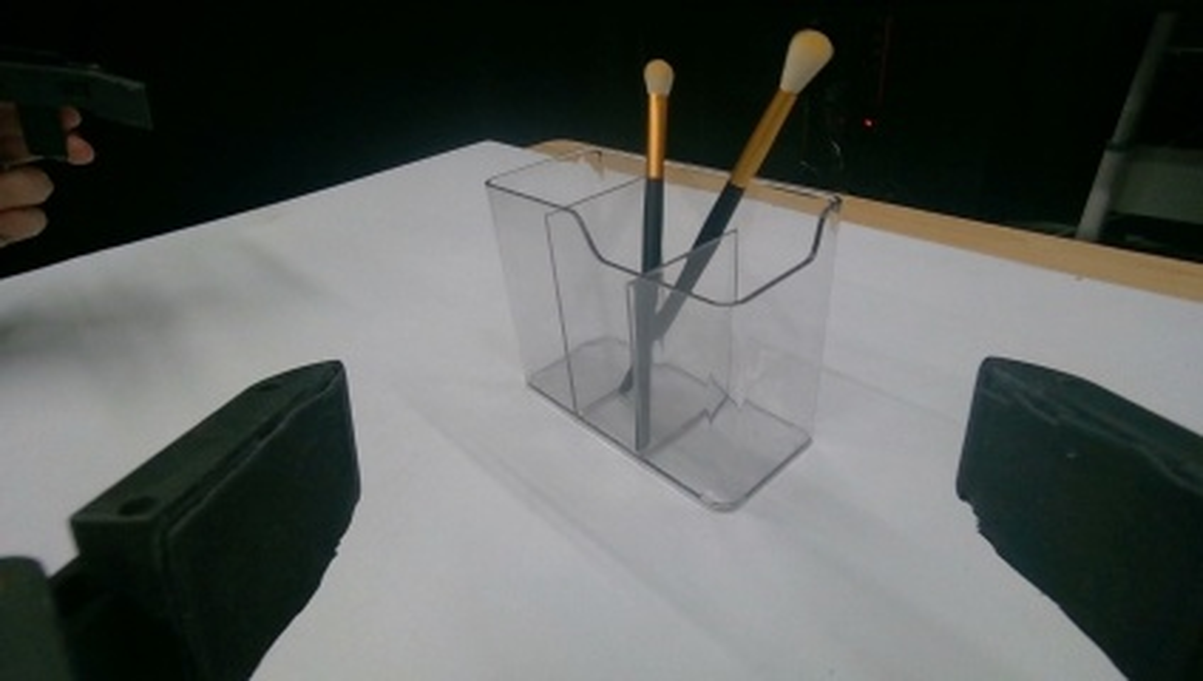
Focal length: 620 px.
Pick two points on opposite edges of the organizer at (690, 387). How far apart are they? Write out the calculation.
True size ≈ 13.2 cm
Opposite edges: (511, 312), (821, 348)
Apparent size = √((821 − 511)² + (348 − 312)²) = 312 px
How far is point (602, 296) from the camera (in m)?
0.218
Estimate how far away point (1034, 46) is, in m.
1.438
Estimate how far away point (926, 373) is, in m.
0.282
